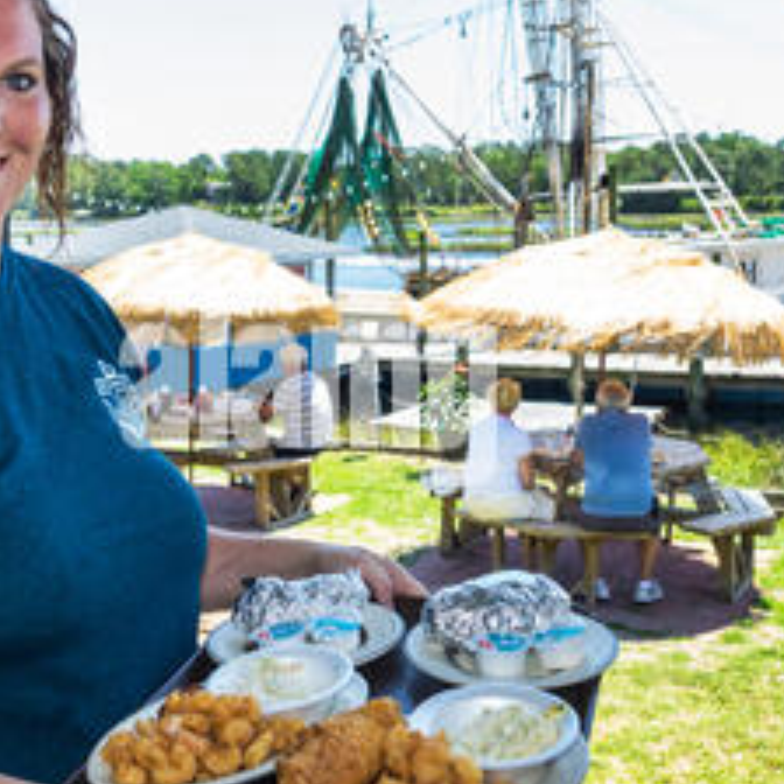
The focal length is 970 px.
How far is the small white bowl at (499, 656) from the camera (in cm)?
96.4
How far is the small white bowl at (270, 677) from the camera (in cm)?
98.6
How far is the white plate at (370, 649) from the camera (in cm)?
108.7
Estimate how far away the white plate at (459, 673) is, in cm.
100.7
